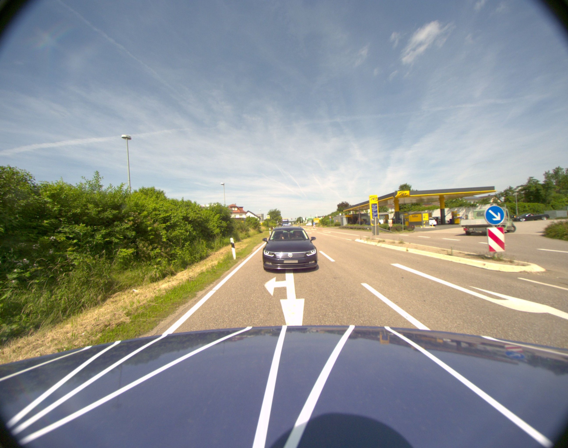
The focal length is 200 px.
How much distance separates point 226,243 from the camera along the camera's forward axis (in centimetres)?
1680

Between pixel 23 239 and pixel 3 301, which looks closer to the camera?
pixel 3 301

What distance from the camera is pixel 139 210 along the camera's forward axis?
882 centimetres

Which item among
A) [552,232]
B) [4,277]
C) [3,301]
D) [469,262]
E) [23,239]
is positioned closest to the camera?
[3,301]

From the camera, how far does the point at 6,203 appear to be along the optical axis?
14.9 feet

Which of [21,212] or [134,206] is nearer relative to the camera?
[21,212]

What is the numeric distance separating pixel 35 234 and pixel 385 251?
13.8m

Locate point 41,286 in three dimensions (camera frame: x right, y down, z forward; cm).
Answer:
(-550, 137, 450)

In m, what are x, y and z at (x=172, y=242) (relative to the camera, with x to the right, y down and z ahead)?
(-5.52, 0.79, 9.74)

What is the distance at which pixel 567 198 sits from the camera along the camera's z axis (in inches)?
1867

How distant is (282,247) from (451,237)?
17.1 m

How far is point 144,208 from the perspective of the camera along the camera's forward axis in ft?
30.7

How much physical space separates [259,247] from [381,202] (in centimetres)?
3203

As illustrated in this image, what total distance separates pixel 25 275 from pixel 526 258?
52.9 feet

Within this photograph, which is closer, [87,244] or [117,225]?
[87,244]

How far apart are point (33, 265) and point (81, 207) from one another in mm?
2472

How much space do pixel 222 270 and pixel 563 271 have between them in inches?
420

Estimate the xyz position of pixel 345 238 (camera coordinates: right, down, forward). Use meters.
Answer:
(6.24, 1.24, 20.82)

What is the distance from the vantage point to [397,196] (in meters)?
32.1

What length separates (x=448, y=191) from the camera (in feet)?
106

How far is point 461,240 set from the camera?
1454 centimetres

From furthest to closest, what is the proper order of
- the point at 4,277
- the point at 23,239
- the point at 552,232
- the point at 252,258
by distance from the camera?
the point at 552,232
the point at 252,258
the point at 23,239
the point at 4,277

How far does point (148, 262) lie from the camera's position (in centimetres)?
823
